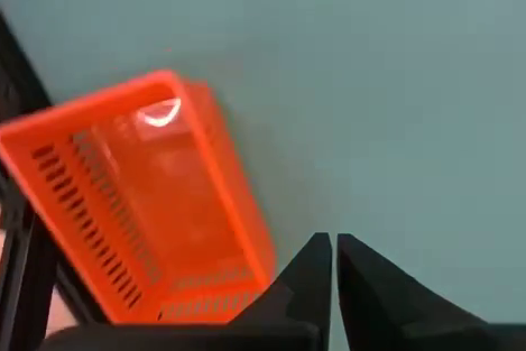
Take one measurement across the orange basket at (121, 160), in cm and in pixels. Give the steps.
Real size ≈ 12.5 cm
Edges: (61, 245), (241, 170)
Size in the image = √((241 - 61)² + (245 - 170)²) = 195 px
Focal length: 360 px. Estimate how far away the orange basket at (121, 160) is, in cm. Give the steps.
Depth = focal length × real size / size in the image = 360 × 12.5 / 195 = 23.1 cm
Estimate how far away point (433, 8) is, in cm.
18.4
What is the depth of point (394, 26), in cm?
19.0
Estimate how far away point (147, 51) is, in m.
0.215
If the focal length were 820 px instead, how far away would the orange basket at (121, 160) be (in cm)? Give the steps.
Depth = focal length × real size / size in the image = 820 × 12.5 / 195 = 52.6 cm
